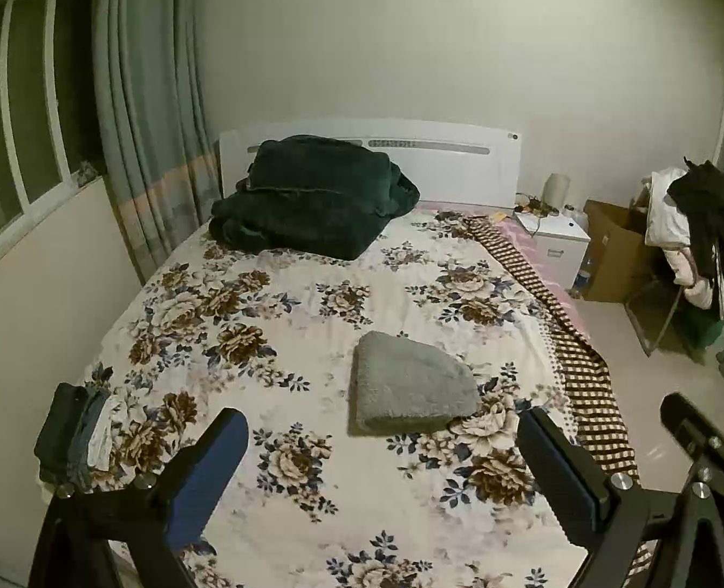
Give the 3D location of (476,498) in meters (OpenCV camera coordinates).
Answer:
(0.231, 0.419, 0.554)

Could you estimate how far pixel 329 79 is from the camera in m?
1.46

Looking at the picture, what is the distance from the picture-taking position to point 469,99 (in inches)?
57.13

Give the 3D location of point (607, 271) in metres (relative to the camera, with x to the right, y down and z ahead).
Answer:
(1.442, -0.155, 1.560)

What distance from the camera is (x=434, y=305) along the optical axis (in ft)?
3.39

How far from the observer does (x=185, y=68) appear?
1235mm

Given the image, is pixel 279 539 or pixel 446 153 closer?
pixel 279 539

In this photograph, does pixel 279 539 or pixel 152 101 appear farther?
pixel 152 101

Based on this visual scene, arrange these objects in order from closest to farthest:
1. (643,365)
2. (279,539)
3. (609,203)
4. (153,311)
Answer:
(279,539) → (153,311) → (643,365) → (609,203)

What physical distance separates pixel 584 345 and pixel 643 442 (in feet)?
2.55

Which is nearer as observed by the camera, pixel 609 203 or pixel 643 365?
pixel 643 365

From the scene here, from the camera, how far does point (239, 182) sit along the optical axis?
5.083 feet

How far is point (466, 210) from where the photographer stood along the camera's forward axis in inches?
63.36

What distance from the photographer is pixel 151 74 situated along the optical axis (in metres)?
1.02

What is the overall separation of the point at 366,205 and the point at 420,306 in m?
0.58

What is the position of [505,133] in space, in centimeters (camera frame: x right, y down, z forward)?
(75.3, -87.4, 150.5)

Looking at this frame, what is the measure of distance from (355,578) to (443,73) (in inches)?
77.21

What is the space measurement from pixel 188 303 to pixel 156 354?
23.2cm

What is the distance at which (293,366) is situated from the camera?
0.85 meters

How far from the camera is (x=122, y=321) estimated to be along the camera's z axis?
3.149 feet

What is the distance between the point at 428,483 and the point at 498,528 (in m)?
0.18

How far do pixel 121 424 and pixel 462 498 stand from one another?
0.87 metres

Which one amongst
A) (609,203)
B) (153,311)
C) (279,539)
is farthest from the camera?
(609,203)
